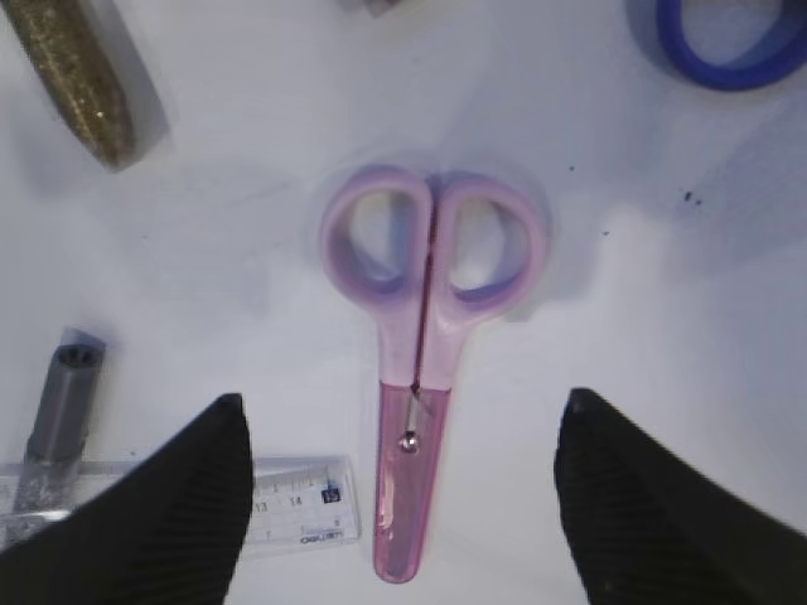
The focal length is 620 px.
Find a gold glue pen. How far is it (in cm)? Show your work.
Location: (76, 76)
Edges: (47, 90), (107, 60)
Apparent size = √((107 - 47)² + (90 - 60)²) = 67 px
Real size ≈ 1.4 cm
Depth = focal length · real size / apparent size = 620 · 1.4 / 67 = 13.0 cm
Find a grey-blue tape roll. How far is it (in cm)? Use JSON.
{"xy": [731, 43], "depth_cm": 12.6}
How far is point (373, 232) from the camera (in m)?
0.148
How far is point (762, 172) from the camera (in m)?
0.136
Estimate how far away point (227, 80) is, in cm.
13.7
